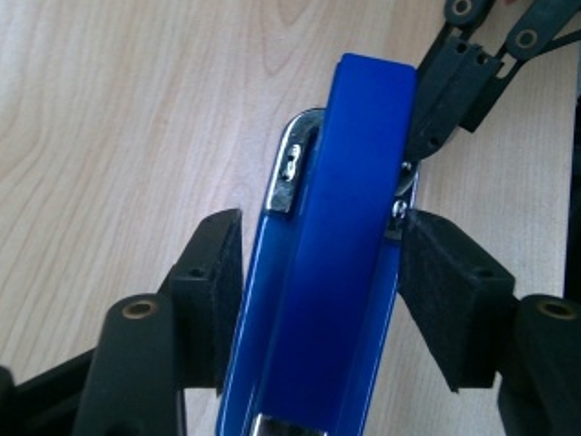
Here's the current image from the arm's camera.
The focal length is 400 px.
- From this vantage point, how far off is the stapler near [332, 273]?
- 10.9 cm
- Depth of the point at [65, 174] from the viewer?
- 16.7 cm
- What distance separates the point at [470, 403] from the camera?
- 14.5 cm
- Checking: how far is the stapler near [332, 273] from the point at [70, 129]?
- 13.7 cm
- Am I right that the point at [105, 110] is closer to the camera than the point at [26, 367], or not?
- no
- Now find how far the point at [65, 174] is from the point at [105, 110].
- 3.3 cm
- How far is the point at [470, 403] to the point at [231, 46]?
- 17.8 cm
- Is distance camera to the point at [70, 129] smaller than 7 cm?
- no
